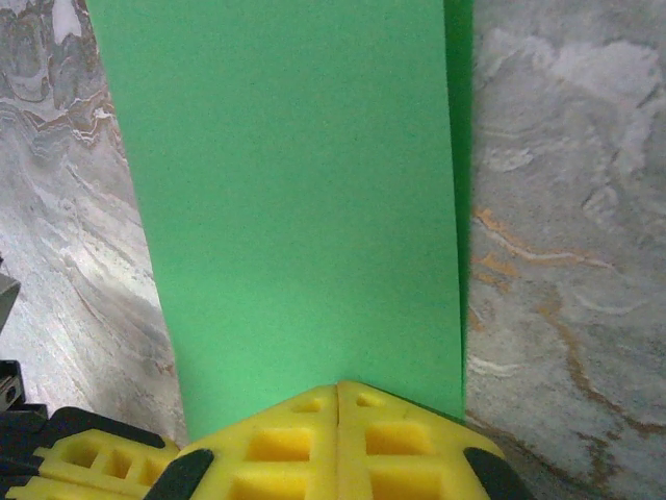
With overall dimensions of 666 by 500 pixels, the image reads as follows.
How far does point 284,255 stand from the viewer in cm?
9.5

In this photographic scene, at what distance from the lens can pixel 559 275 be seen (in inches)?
2.45

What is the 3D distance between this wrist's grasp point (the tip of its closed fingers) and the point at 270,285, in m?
0.032

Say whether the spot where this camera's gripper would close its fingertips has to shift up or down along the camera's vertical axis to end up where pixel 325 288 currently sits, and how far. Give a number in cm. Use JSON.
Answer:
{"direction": "up", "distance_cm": 2.7}

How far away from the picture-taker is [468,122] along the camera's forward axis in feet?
0.215

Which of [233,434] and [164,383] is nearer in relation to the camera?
[233,434]

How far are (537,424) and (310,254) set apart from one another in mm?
54

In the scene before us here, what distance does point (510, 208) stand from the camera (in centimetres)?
6.5

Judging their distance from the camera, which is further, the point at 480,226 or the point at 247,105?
the point at 247,105

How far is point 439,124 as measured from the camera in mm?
67

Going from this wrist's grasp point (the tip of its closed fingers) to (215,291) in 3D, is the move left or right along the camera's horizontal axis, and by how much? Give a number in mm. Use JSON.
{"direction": "left", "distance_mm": 34}

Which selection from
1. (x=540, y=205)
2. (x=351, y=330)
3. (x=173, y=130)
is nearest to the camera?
(x=540, y=205)

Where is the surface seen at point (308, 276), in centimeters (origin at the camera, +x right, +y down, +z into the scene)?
(-0.6, 0.6, 9.2)

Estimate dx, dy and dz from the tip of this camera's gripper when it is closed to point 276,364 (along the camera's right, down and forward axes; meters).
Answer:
(-0.016, -0.006, 0.013)

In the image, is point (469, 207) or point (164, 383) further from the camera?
point (164, 383)

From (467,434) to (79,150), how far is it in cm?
16.1

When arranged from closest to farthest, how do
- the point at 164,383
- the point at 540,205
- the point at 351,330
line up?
the point at 540,205
the point at 351,330
the point at 164,383

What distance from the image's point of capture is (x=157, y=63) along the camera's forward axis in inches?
4.29

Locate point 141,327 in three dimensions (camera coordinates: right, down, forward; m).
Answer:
(-0.072, 0.029, 0.151)

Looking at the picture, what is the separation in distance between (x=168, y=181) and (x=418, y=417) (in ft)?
0.302

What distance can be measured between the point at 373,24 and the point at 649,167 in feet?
0.157

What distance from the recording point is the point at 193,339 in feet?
0.418

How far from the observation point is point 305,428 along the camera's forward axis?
0.233 feet

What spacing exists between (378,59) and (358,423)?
0.064 metres

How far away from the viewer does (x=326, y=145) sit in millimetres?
81

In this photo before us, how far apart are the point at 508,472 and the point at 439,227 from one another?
0.127 ft

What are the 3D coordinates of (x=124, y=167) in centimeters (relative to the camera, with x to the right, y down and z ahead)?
(-7.0, -2.8, 13.5)
